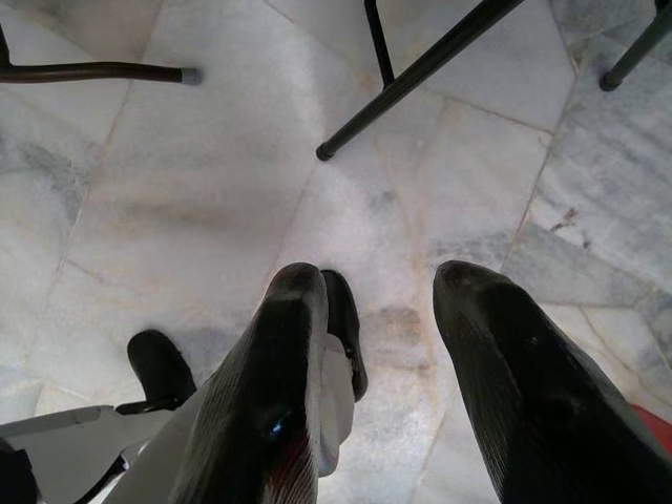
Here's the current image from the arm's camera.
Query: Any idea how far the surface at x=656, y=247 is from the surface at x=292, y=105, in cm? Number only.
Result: 58.7
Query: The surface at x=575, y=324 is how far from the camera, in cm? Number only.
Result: 63.4
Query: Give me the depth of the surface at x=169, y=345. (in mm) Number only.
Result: 652
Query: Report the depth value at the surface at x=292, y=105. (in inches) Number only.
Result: 25.6
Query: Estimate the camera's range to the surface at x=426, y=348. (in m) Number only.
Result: 0.640
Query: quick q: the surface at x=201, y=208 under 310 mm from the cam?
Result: no
